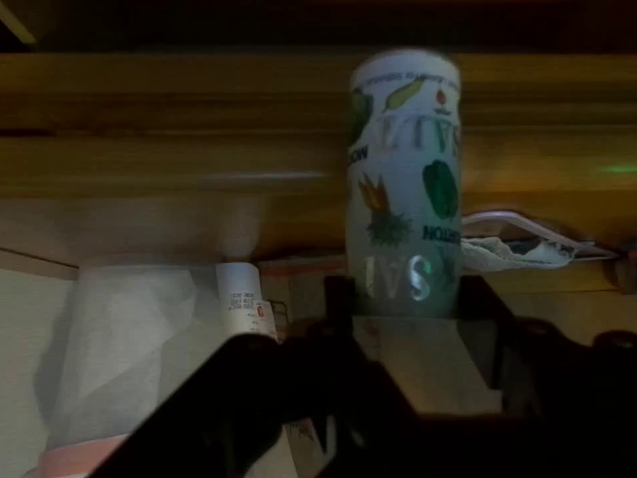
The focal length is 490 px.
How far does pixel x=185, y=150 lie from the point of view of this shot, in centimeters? Approximately 26.1 centimeters.
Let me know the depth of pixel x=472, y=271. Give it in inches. Depth: 24.4 inches.
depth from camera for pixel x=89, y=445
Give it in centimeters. 44.4 centimeters.
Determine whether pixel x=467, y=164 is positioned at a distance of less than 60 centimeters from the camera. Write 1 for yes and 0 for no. 1
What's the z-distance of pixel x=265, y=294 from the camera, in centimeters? I'd estimate 52.5 centimeters.
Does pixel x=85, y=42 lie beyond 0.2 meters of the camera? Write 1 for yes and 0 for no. 1
